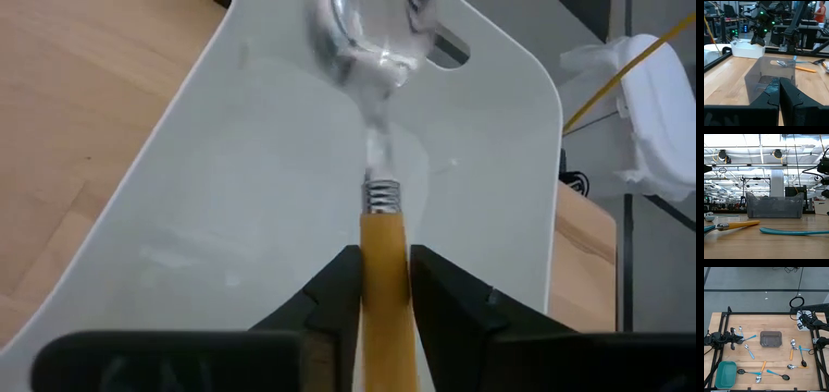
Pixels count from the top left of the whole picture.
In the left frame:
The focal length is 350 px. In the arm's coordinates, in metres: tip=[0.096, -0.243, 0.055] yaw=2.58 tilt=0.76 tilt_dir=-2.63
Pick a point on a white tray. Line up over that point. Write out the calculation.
White tray: at (218, 240)
Going straight down, the gripper lands at: (384, 257)
Gap right in the picture ≈ -0.045 m
Gap up in the picture ≈ 0.013 m
Picture right, in the arm's axes = (cos(yaw), sin(yaw)) = (cos(2.58), sin(2.58)) = (-0.846, 0.533)
Picture up, in the arm's axes = (-sin(yaw), cos(yaw)) = (-0.533, -0.846)
Move = gap right × picture right + gap up × picture up = -0.045 × (-0.846, 0.533) + 0.013 × (-0.533, -0.846) = (0.031, -0.035) m
New position = tip + move = (0.096, -0.243) + (0.031, -0.035) = (0.127, -0.278) m
Distance to move = √(0.031² + (-0.035)²) = 0.047 m
Already lined up (within 0.02 m)? 0.047 ≥ 0.02, so no
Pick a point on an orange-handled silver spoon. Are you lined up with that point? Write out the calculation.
Orange-handled silver spoon: at (383, 222)
Going straight down, the gripper lands at: (384, 257)
Gap right in the picture ≈ -0.006 m
Gap up in the picture ≈ 0.009 m
Picture right, in the arm's axes = (cos(yaw), sin(yaw)) = (cos(2.58), sin(2.58)) = (-0.846, 0.533)
Picture up, in the arm's axes = (-sin(yaw), cos(yaw)) = (-0.533, -0.846)
Move = gap right × picture right + gap up × picture up = -0.006 × (-0.846, 0.533) + 0.009 × (-0.533, -0.846) = (0.000, -0.011) m
New position = tip + move = (0.096, -0.243) + (0.000, -0.011) = (0.096, -0.254) m
Distance to move = √(0.000² + (-0.011)²) = 0.011 m
Lined up (within 0.02 m)? 0.011 < 0.02, so yes
